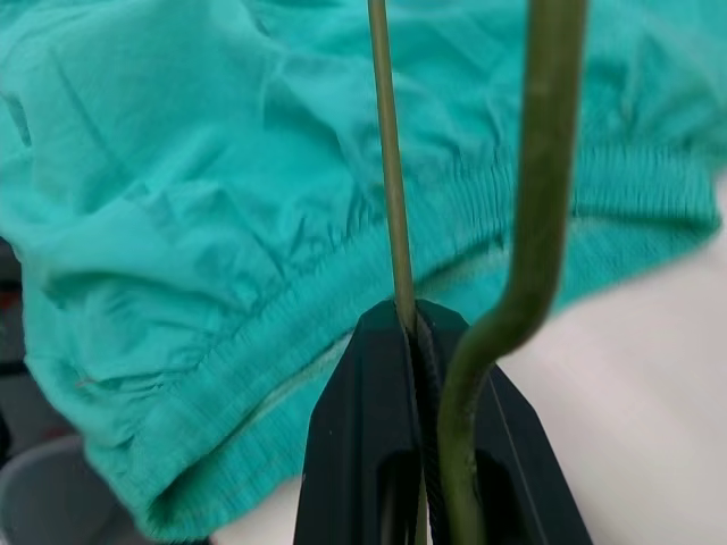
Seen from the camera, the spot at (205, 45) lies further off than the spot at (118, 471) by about 31 mm.
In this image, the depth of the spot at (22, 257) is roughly 144 mm.
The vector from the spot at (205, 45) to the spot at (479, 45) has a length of 97 mm.
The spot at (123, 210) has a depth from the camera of 139 mm.
